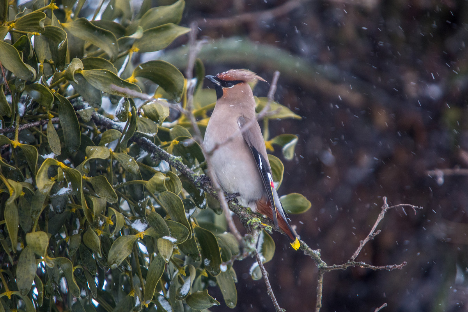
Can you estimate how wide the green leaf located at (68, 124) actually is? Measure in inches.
0.7 in.

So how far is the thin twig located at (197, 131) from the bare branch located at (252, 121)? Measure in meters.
0.080 m.

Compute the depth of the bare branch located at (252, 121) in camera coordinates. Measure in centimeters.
57.2 cm.

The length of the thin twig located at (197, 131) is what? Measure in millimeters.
205 mm.

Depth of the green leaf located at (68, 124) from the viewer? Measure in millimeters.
593 mm.

